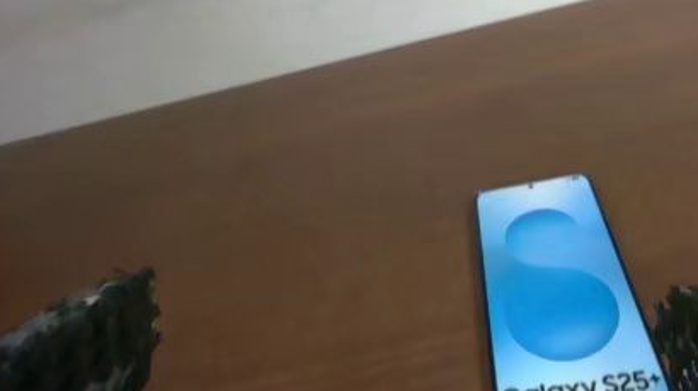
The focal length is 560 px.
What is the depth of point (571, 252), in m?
0.305
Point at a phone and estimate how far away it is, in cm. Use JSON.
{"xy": [576, 361], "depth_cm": 25.0}
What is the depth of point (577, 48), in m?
0.522
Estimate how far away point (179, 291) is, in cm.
36.6
